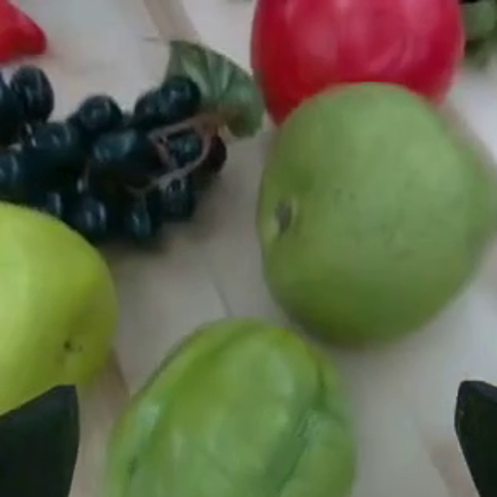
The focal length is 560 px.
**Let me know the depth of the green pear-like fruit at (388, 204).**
Estimated at 0.150 m.

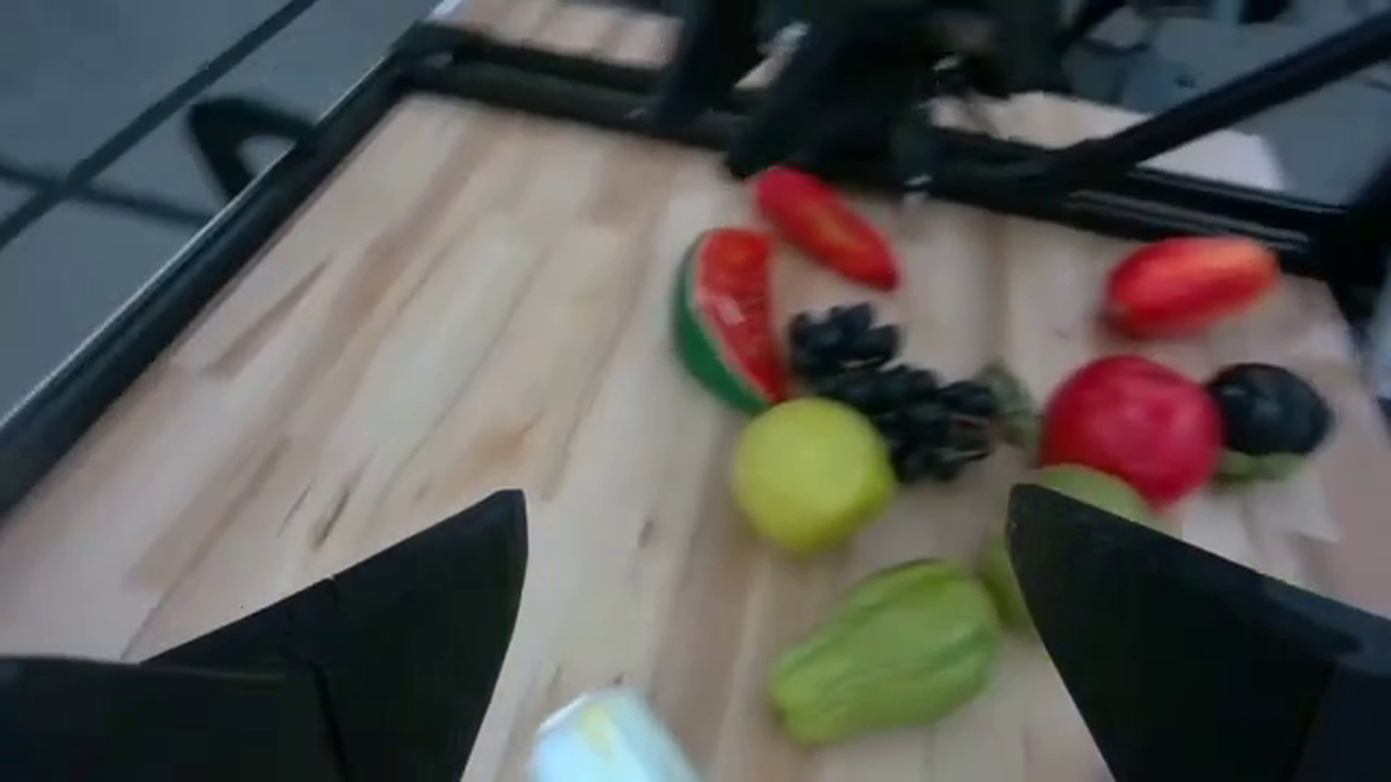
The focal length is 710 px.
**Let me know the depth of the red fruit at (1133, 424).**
Estimated at 0.344 m.

